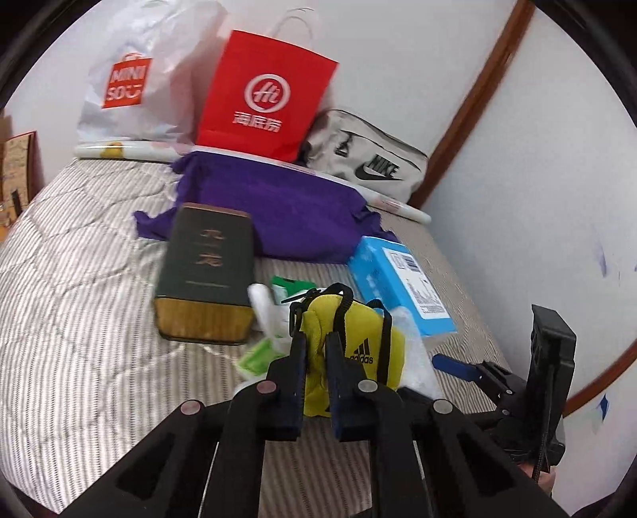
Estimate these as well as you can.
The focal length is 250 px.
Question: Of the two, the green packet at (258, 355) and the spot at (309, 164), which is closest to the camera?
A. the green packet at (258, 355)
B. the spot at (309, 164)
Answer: A.

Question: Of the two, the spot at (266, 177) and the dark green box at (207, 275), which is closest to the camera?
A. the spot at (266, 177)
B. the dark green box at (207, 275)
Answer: B.

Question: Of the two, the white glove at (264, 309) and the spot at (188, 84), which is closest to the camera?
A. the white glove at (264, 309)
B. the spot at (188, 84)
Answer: A.

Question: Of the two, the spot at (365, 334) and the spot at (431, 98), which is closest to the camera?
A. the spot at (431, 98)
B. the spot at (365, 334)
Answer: B.

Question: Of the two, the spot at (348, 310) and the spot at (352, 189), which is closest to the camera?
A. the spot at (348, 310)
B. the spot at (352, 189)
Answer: A.

